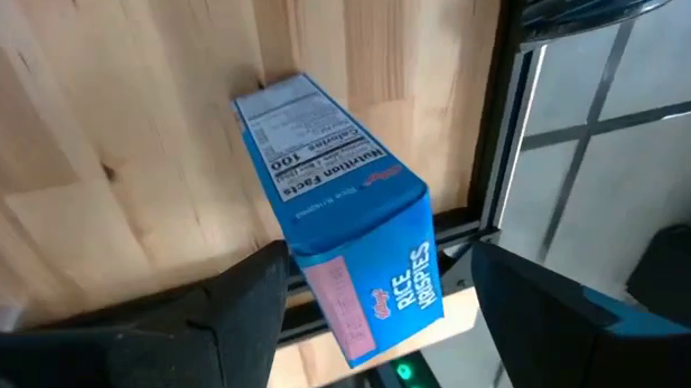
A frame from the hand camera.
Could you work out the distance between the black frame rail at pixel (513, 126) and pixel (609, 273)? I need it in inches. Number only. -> 113.3
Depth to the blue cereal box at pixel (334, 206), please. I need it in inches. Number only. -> 4.2
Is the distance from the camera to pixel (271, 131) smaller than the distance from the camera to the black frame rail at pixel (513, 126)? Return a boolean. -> true
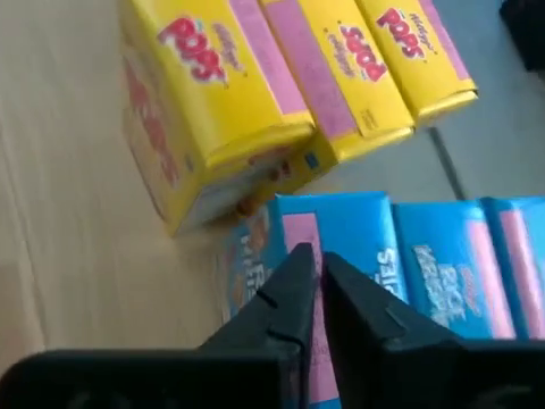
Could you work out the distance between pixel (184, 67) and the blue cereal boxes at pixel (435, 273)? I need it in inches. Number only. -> 4.3
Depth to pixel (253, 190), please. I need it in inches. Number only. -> 7.1
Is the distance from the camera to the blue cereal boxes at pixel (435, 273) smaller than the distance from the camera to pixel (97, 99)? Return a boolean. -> true
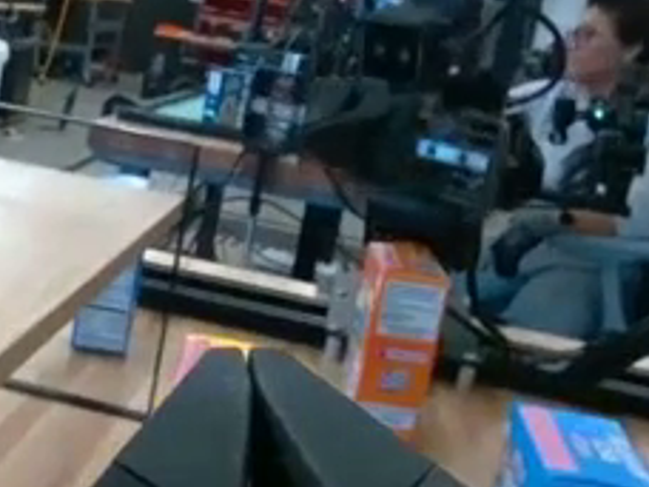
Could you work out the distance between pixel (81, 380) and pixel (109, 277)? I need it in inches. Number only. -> 9.6
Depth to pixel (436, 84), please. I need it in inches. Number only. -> 24.7
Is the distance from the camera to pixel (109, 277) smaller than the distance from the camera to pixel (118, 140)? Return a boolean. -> true
